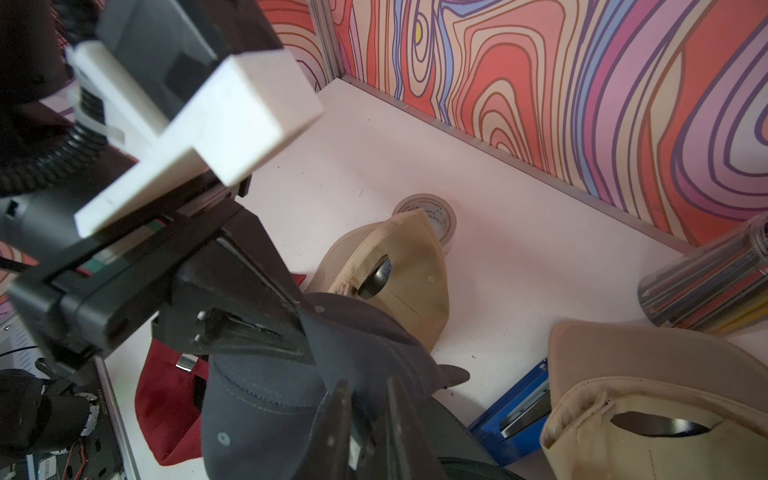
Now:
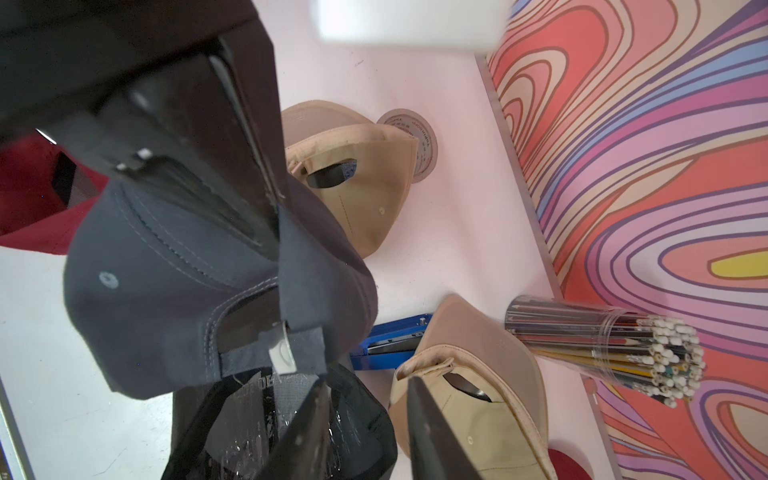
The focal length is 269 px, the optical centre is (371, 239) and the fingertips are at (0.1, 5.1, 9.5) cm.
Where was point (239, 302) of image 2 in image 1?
[322, 420]
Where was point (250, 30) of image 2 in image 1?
[240, 215]
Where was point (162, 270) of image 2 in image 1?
[250, 413]
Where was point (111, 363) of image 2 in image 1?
out of view
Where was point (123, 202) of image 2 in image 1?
[216, 371]
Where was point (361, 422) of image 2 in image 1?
out of view
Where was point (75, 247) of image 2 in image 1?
[202, 425]
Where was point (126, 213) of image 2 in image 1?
[218, 378]
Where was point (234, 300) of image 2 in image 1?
[317, 420]
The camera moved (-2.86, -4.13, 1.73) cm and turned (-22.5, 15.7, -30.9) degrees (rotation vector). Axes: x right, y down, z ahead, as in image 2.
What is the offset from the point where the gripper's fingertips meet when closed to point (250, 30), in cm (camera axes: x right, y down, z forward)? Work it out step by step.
In image 1: (240, 215)
Lens distortion: small, but non-square pixels can throw off triangulation
Depth ≈ 8.2 cm
Right of the camera ≈ -3.7 cm
Down from the camera ≈ -6.0 cm
From the fingertips = (right, down, depth) − fingertips = (-3.7, -6.0, 8.2) − (0.1, 5.1, 9.5) = (-3.8, -11.1, -1.3) cm
Would the fingertips close on that exact spot? no
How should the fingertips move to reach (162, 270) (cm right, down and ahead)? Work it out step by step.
In image 1: (250, 413)
Lens distortion: small, but non-square pixels can throw off triangulation
Depth ≈ 12.9 cm
Right of the camera = (x − centre x) × depth ÷ focal length = (162 − 371) × 12.9 ÷ 269 = -10.0 cm
Down from the camera = (y − centre y) × depth ÷ focal length = (270 − 239) × 12.9 ÷ 269 = 1.5 cm
From the fingertips = (right, down, depth) − fingertips = (-10.0, 1.5, 12.9) − (0.1, 5.1, 9.5) = (-10.1, -3.6, 3.4) cm
Would the fingertips close on that exact spot? no
